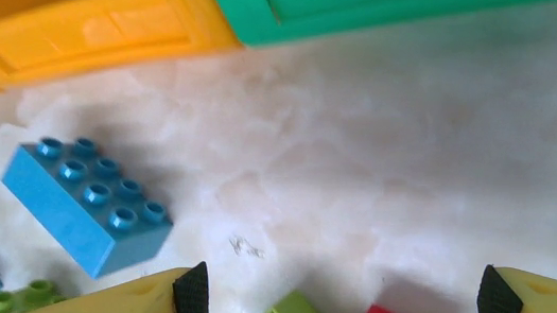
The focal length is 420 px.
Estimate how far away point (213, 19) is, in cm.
13.3
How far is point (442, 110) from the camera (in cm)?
14.7
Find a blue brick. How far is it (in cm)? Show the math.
Position in the image: (96, 211)
Endpoints: (29, 144), (145, 259)
Size in pixels = √((145 − 29)² + (259 − 144)²) = 163 px
Physical size ≈ 6.8 cm
Distance from the camera = focal length × physical size / size in pixels = 420 × 6.8 / 163 = 17.5 cm
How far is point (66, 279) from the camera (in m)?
0.201
